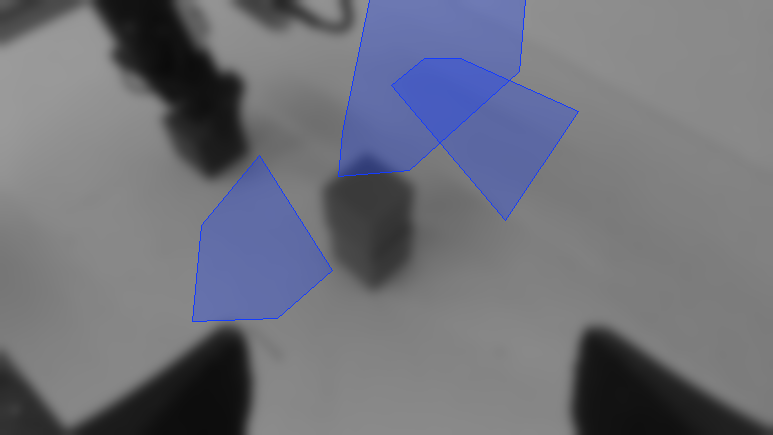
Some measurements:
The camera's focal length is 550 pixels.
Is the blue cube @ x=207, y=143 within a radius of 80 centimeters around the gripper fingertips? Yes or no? yes
